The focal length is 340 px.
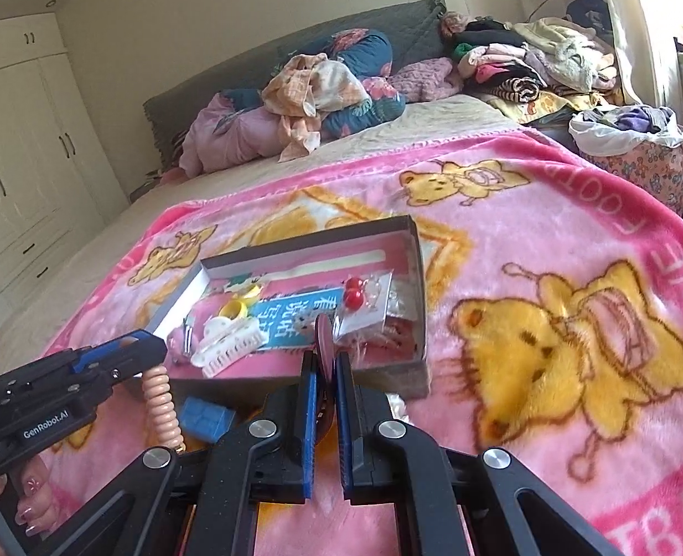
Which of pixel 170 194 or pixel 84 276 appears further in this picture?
pixel 170 194

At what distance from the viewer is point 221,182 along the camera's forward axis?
1.210 metres

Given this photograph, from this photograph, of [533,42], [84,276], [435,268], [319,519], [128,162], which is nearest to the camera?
[319,519]

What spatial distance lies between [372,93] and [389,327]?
3.687ft

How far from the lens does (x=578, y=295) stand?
25.6 centimetres

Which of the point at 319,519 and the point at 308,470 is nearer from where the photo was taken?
the point at 308,470

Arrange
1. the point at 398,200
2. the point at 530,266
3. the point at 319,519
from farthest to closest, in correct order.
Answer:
the point at 398,200
the point at 530,266
the point at 319,519

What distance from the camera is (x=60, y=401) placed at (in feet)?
0.345

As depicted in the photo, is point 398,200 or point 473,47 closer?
point 398,200

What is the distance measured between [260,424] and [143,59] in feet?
9.659

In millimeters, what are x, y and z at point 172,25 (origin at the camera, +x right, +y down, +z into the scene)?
(-1221, -1877, 1761)

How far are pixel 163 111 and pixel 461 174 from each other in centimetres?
229.1

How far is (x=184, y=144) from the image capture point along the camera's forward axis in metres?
1.759

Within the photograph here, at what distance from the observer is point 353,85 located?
110.3 cm

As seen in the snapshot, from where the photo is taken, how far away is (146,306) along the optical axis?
469 mm

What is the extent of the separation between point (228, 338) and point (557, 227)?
0.379 metres

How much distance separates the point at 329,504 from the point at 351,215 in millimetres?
438

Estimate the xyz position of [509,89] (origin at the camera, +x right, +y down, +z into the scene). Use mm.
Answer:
(763, -837, 1218)

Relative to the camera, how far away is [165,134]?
6.752 feet

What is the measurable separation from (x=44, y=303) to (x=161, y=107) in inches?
70.63

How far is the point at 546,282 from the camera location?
278 millimetres

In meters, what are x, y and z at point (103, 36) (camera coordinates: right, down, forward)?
(-1.930, -2.007, 1.741)

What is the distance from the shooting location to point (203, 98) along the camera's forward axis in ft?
6.270
